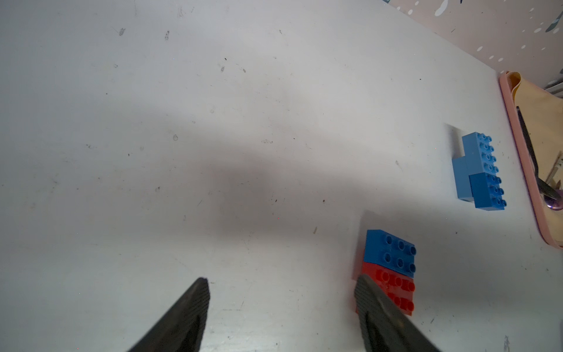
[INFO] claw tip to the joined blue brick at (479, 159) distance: 37.5 cm
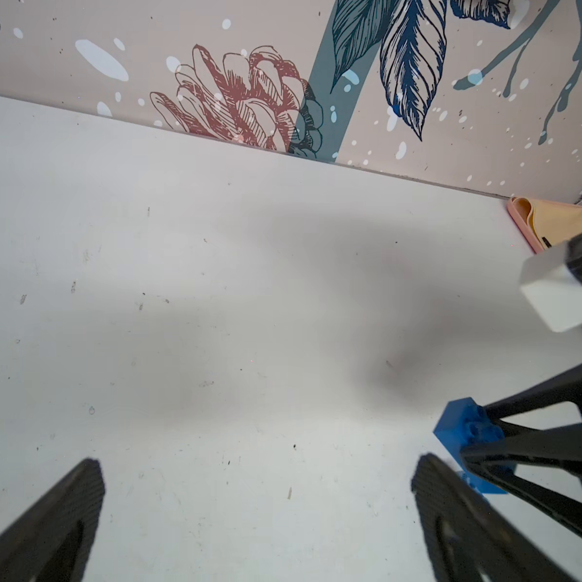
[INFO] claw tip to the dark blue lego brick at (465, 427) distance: 16.1 cm
